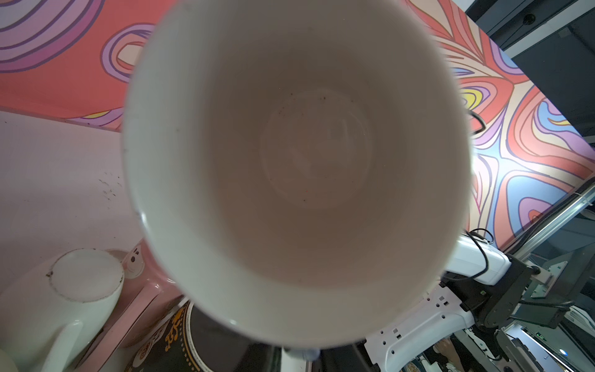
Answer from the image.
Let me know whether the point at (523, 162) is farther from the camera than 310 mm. Yes
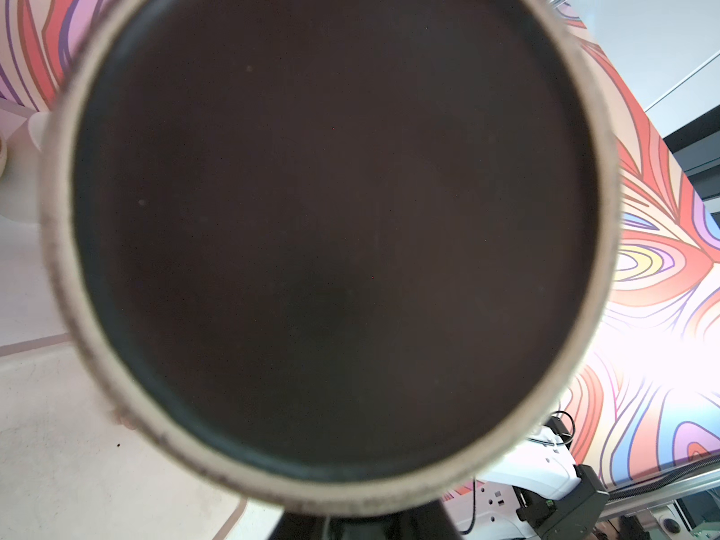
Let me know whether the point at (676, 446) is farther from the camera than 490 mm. Yes
